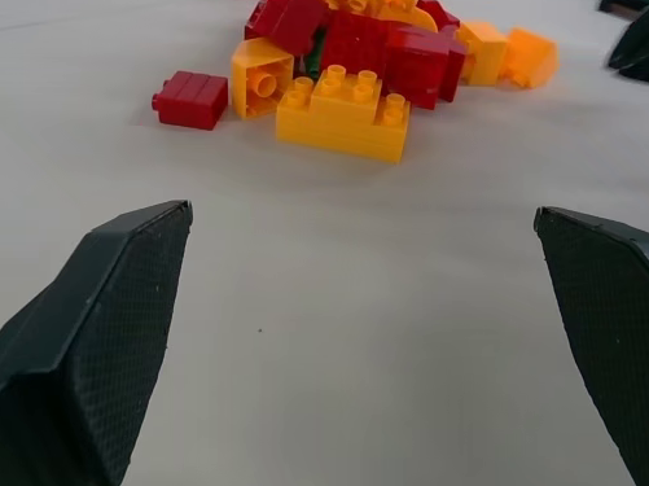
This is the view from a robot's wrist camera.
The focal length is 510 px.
<question>Before I do anything, I need to know how wide the large orange-yellow brick at <345, 112> is.
(1) 6.2 centimetres
(2) 3.9 centimetres</question>
<answer>2</answer>
<question>Before I go further, how long is the large orange-yellow brick at <345, 112>?
(1) 6.1 centimetres
(2) 13.1 centimetres
(3) 28.0 centimetres
(4) 2.8 centimetres</question>
<answer>1</answer>
<question>Give me the direct distance from the large orange-yellow brick at <345, 112> to the green block at <318, 52>.
(1) 3.0 centimetres
(2) 1.9 centimetres
(3) 4.8 centimetres
(4) 1.2 centimetres</question>
<answer>3</answer>
